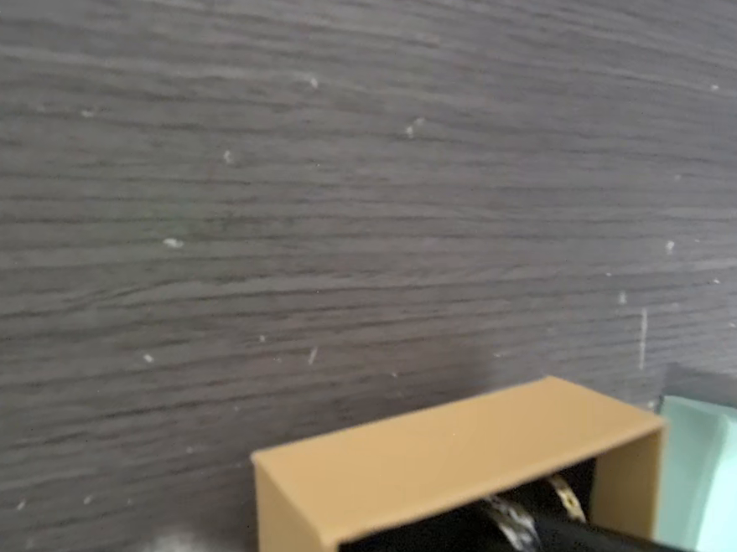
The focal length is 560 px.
From the lens, point (718, 23) is about 17 centimeters away.
From the lens, point (660, 351) is about 18 centimeters away.
From the lens, point (291, 387) is about 11 centimeters away.
From the lens, point (407, 219) is about 12 centimeters away.
From the lens, point (207, 106) is about 9 centimeters away.
From the lens, point (363, 136) is about 11 centimeters away.
